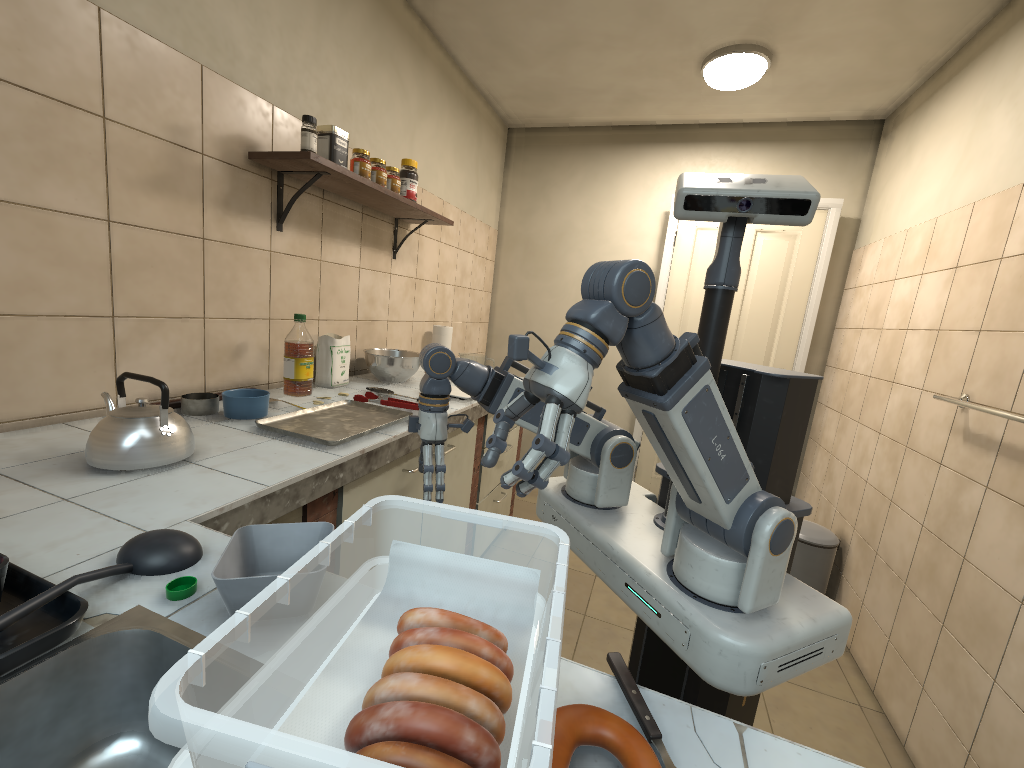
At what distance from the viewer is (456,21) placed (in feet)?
6.487

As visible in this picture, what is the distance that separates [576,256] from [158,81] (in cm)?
237.4

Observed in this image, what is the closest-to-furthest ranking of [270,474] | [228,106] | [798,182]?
[798,182] → [270,474] → [228,106]

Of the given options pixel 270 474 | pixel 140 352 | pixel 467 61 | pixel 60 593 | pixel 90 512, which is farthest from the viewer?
pixel 467 61

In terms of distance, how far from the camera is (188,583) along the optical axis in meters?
0.531

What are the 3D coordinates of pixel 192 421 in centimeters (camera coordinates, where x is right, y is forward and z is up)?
(-81.8, 111.5, -9.6)

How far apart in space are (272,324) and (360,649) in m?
1.338

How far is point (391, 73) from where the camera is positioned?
1865 millimetres

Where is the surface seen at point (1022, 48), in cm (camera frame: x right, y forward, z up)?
(167.2, 142.6, 109.9)

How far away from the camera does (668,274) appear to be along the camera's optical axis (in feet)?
9.059

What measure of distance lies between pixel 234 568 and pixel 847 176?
10.813ft

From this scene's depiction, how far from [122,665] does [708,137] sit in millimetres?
3301

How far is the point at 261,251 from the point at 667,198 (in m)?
2.410

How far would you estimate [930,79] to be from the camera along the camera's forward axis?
198.3cm

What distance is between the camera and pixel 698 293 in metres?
2.723

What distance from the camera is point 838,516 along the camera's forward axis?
2.137 meters

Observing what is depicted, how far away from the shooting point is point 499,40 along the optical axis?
6.832 ft

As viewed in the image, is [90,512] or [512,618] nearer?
[512,618]

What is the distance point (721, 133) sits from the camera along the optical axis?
2.661 metres

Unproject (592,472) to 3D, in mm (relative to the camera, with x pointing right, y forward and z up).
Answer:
(177, 959, -195)

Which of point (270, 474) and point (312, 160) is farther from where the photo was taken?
point (312, 160)

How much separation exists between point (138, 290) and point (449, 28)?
1.821 meters

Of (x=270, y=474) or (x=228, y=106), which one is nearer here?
(x=270, y=474)
